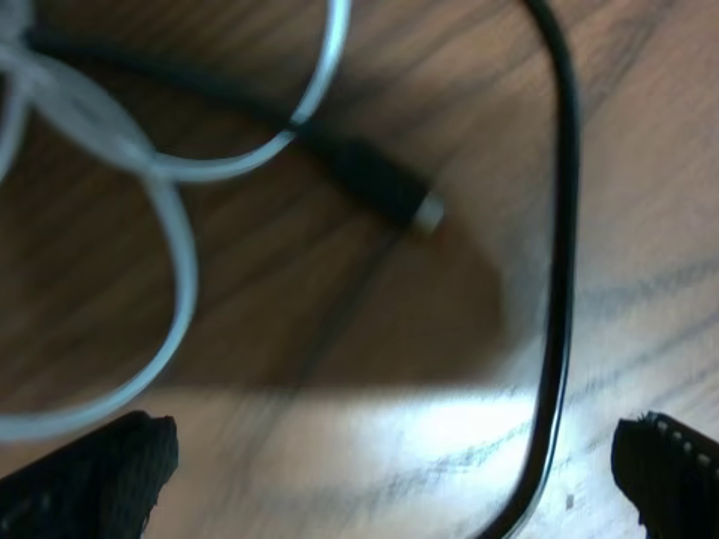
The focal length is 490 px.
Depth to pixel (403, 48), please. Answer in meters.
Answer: Looks like 0.110 meters.
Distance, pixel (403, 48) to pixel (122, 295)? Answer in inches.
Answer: I'd say 3.5 inches.
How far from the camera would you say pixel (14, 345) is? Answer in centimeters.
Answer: About 12.1 centimeters from the camera.
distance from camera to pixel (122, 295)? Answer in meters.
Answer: Maybe 0.120 meters.
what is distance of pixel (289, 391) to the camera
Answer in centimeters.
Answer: Pixel (289, 391) sits about 12.5 centimeters away.
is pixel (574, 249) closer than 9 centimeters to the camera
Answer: no
